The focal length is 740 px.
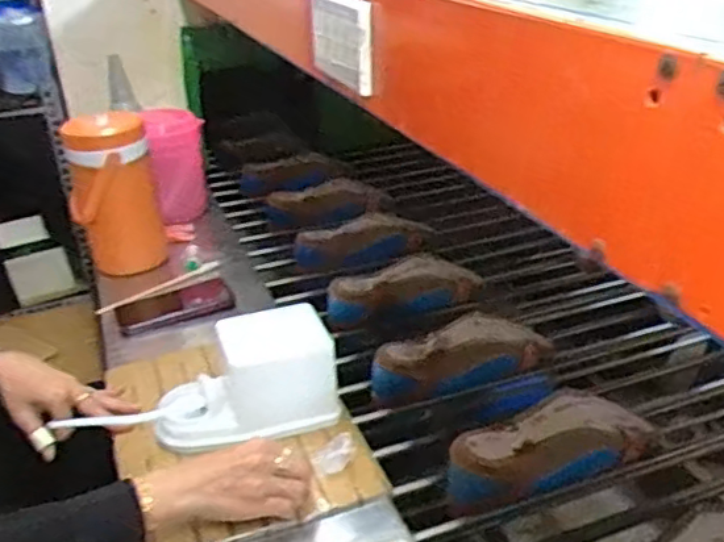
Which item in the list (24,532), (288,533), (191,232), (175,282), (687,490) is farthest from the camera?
(191,232)

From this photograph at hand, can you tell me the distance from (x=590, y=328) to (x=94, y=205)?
0.710m

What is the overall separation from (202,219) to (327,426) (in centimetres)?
64.7

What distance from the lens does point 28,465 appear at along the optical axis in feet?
2.578

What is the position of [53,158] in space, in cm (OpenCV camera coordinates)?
(-54.4, -19.8, 130.2)

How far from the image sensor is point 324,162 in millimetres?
1685

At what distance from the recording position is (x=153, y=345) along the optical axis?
3.182 ft

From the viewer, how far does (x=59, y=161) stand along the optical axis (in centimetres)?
130.4

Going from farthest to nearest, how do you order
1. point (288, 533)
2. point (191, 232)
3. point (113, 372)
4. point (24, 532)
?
point (191, 232) > point (113, 372) > point (288, 533) > point (24, 532)

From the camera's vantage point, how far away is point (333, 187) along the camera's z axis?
139.0cm

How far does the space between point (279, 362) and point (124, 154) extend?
0.437m

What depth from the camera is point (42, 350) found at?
134.5cm

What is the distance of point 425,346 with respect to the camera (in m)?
0.916

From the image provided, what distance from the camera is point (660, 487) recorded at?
0.800 m

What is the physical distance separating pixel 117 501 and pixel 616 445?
50.5 centimetres

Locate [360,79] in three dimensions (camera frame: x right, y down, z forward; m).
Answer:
(-0.002, -0.149, 0.576)

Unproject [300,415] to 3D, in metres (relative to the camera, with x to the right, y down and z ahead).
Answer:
(-0.065, 0.152, 0.781)

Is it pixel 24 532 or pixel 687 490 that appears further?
pixel 687 490

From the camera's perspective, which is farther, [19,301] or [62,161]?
[19,301]

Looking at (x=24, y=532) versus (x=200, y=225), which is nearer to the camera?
(x=24, y=532)

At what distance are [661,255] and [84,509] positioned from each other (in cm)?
51.3

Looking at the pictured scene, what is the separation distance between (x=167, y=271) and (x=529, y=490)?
626 millimetres

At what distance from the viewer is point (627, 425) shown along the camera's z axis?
822 mm
